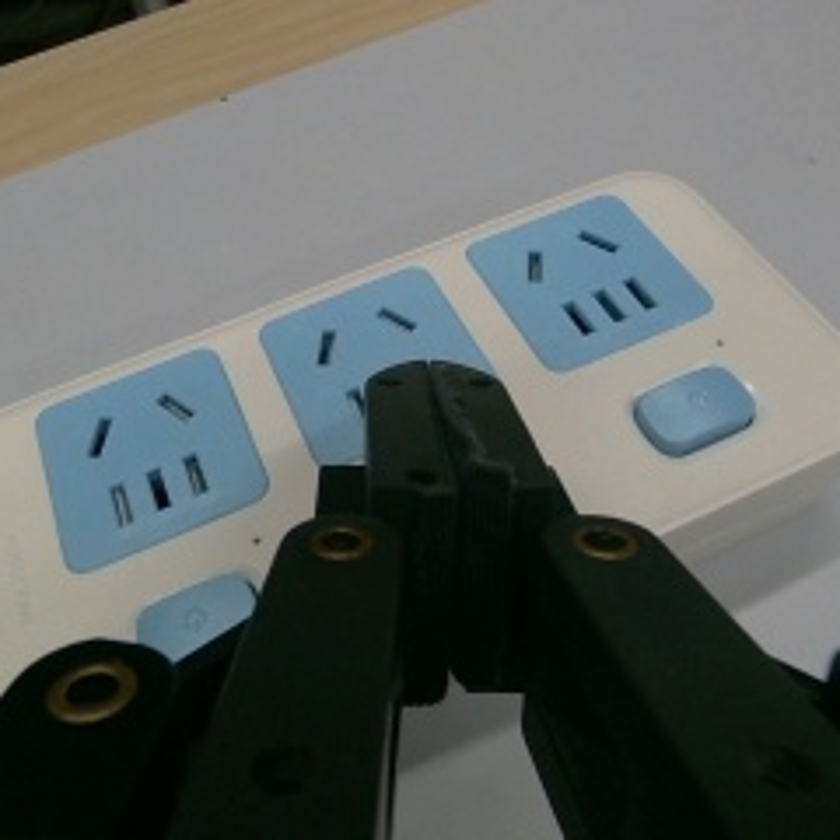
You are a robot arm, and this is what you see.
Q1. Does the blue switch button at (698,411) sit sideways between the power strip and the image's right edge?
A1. yes

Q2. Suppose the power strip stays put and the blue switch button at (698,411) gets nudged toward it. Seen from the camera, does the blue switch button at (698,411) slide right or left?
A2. left

